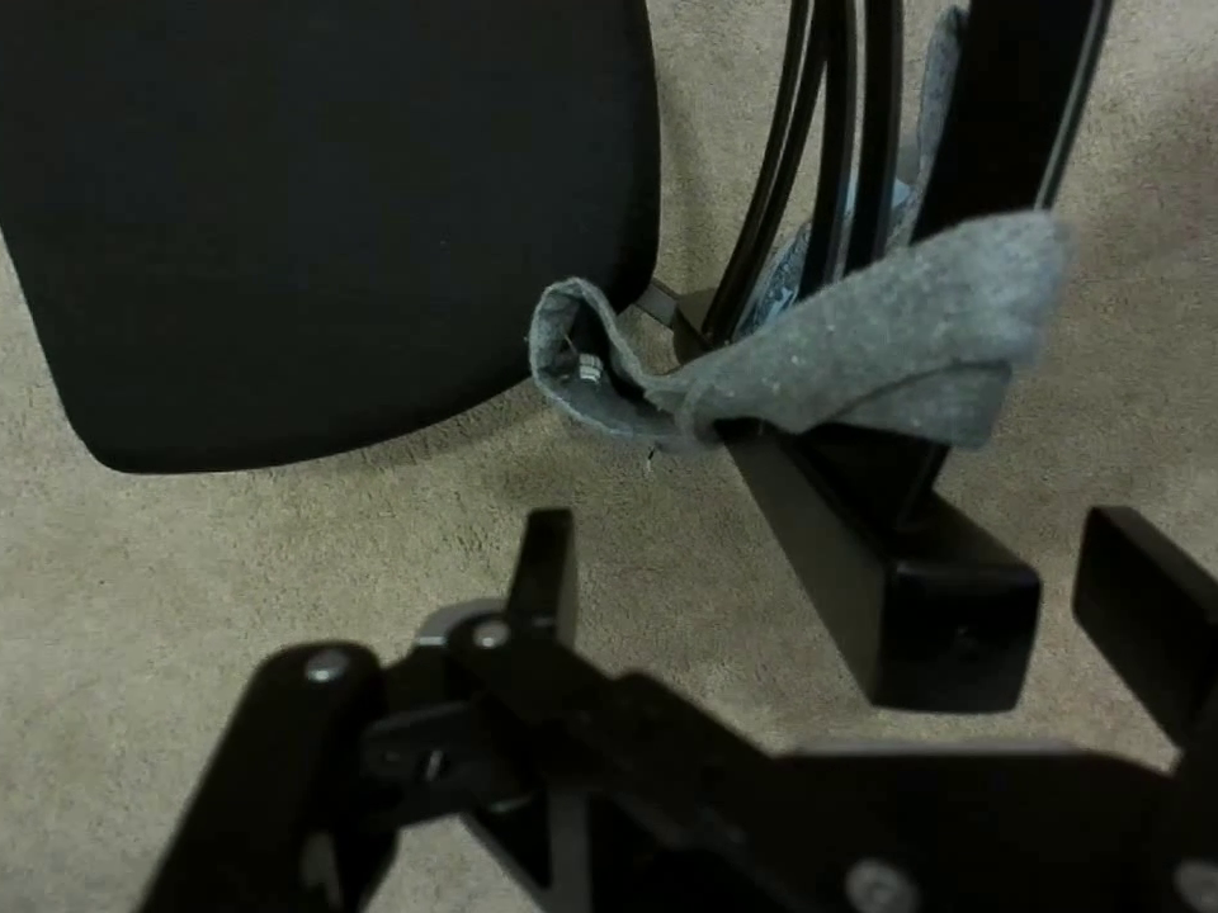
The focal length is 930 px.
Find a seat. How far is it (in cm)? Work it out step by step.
Pixel: (301, 198)
Opposite edges: (5, 236), (656, 236)
Span in the image = 656 - 5 = 651 px
True span ~ 41.2 cm
Depth = focal length * true span / span in the image = 930 * 41.2 / 651 = 58.9 cm
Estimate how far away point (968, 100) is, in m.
0.175
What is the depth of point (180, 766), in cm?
126.5
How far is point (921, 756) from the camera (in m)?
0.094
